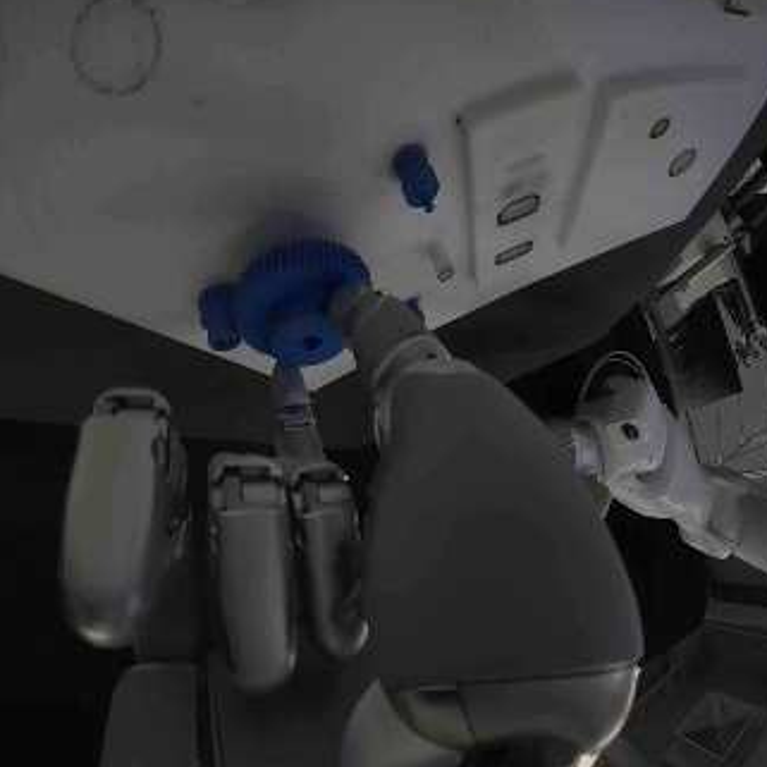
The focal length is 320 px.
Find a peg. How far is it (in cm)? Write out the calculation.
Pixel: (416, 175)
Edge pixels: (402, 148), (431, 211)
Size in pixels = sqrt((431 - 402)**2 + (211 - 148)**2) = 69 px
True size ~ 2.3 cm
Distance from the camera = focal length * true size / size in pixels = 320 * 2.3 / 69 = 10.7 cm
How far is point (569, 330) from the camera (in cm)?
42.1
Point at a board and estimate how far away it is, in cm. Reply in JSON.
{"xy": [285, 68], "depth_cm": 6.7}
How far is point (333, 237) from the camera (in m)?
0.138
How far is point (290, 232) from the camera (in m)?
0.126
